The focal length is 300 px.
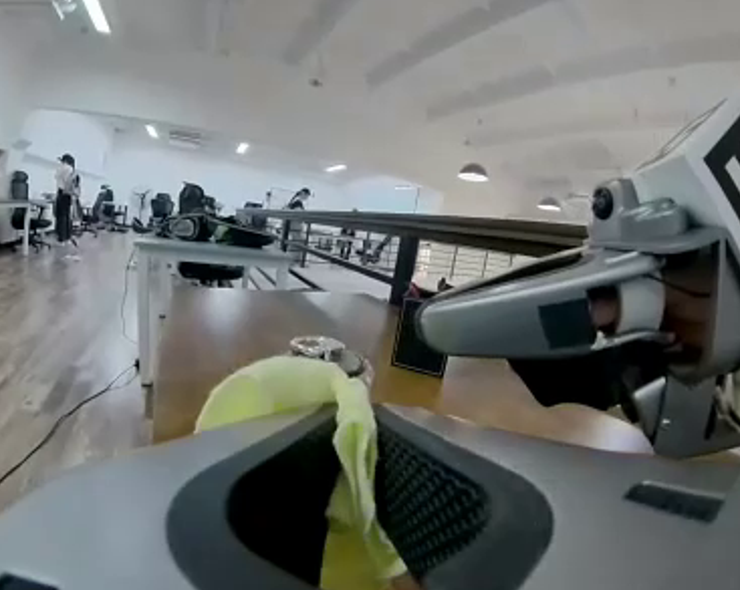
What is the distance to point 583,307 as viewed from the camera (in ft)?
0.361

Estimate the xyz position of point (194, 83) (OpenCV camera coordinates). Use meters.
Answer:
(-2.736, -3.220, 3.610)

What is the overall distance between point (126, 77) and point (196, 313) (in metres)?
5.188

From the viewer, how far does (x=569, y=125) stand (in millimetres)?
4568

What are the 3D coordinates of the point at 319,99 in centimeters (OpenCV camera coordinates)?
(-88.0, -341.7, 462.2)

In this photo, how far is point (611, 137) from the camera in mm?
4445

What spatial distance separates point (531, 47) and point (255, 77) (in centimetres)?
420.5

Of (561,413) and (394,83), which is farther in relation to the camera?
(394,83)

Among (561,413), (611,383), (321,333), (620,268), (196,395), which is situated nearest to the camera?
(620,268)

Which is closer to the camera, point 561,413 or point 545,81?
point 561,413

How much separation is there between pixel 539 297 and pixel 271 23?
492.4 cm

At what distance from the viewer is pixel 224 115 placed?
4.073 meters

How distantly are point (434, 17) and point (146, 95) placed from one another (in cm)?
429.0

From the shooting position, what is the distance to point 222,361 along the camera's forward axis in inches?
16.48

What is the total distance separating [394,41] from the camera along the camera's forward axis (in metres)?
3.423

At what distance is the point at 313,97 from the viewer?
4564 millimetres

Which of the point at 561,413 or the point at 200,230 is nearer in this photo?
the point at 561,413

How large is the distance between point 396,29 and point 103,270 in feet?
16.602

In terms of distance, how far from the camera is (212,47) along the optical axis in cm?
324.2

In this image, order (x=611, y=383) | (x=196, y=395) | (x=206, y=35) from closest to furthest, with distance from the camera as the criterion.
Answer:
1. (x=611, y=383)
2. (x=196, y=395)
3. (x=206, y=35)

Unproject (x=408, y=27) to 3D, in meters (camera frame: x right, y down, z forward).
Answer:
(0.538, -3.493, 3.077)

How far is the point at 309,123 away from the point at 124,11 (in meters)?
3.378

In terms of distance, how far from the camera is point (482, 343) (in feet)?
0.439
